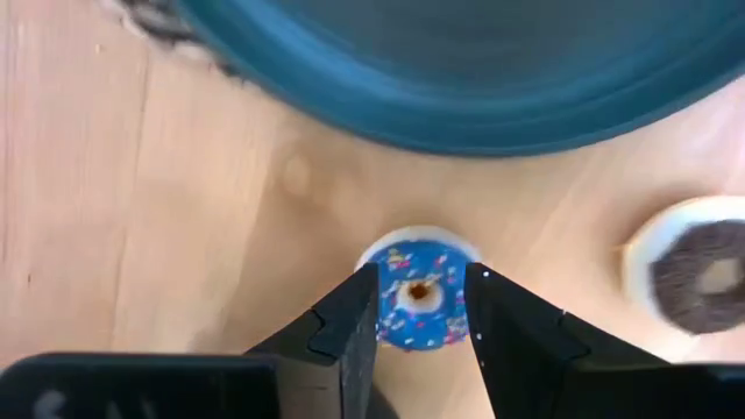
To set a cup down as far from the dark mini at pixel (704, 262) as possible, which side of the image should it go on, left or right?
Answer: left
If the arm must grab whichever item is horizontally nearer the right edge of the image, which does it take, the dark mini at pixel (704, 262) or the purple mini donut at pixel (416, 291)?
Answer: the dark mini
